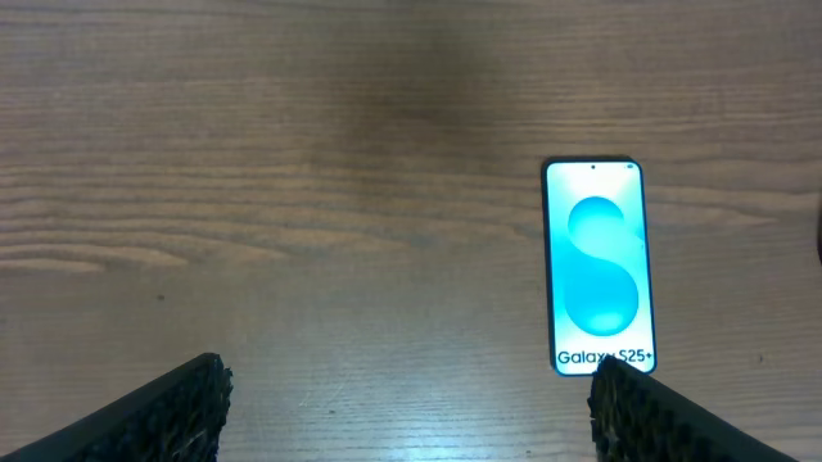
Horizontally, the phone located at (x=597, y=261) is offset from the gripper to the right.
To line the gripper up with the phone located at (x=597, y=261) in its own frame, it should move 13.5 cm to the right and 8.1 cm down.
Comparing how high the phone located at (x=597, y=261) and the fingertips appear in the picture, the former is higher.
